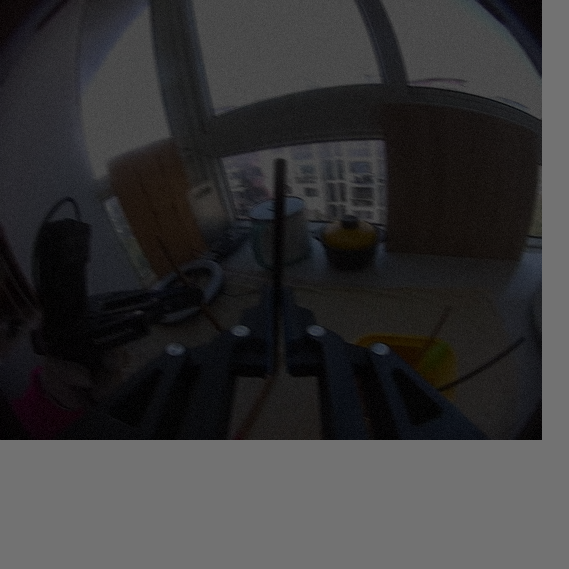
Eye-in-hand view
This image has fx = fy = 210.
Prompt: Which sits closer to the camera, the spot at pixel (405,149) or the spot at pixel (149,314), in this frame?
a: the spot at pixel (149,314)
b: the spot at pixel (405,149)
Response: a: the spot at pixel (149,314)

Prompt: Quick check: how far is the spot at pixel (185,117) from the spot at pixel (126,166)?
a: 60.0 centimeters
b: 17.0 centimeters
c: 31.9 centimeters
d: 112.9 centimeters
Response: c: 31.9 centimeters

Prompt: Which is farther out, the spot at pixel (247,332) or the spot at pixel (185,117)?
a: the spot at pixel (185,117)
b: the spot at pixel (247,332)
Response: a: the spot at pixel (185,117)

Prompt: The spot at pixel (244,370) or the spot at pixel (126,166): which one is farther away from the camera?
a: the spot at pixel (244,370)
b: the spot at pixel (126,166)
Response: b: the spot at pixel (126,166)

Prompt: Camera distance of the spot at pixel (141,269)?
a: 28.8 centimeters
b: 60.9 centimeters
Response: b: 60.9 centimeters

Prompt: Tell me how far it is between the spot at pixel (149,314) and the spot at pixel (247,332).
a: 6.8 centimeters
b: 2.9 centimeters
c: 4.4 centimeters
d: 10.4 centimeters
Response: d: 10.4 centimeters

